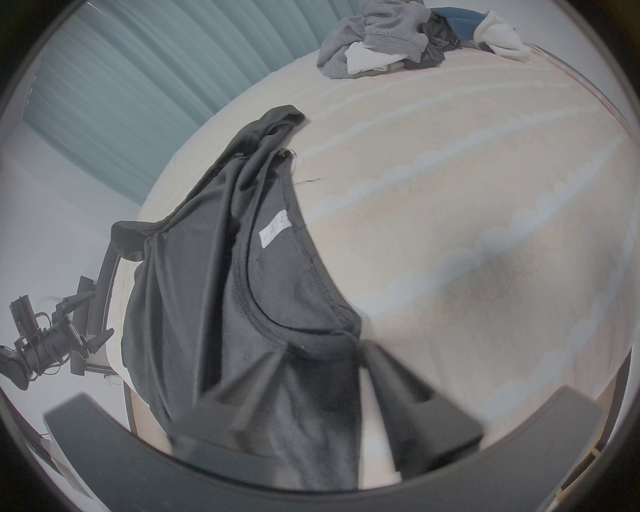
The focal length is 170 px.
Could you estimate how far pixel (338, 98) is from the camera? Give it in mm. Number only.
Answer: 195
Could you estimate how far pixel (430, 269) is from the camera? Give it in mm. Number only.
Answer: 84
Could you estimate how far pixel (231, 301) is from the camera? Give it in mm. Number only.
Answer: 110
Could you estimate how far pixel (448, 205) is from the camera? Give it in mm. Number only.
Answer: 91
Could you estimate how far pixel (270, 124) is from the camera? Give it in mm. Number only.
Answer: 175
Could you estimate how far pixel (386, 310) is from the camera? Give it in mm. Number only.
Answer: 87
